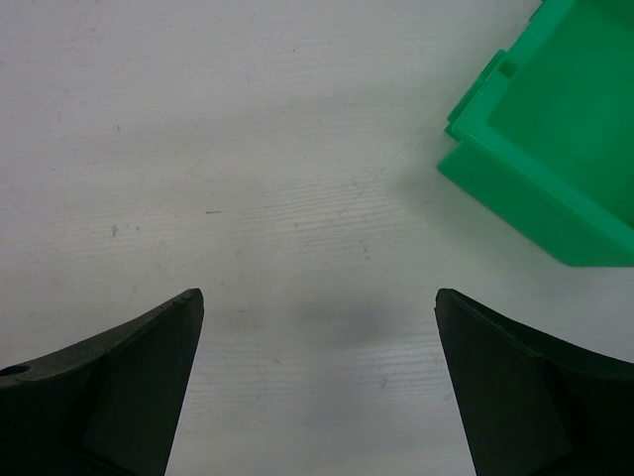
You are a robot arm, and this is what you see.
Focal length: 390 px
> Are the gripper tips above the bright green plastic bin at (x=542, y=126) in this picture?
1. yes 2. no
2
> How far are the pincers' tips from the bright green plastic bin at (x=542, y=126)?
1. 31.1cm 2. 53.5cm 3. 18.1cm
3
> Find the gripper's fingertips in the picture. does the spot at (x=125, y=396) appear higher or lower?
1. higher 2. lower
2
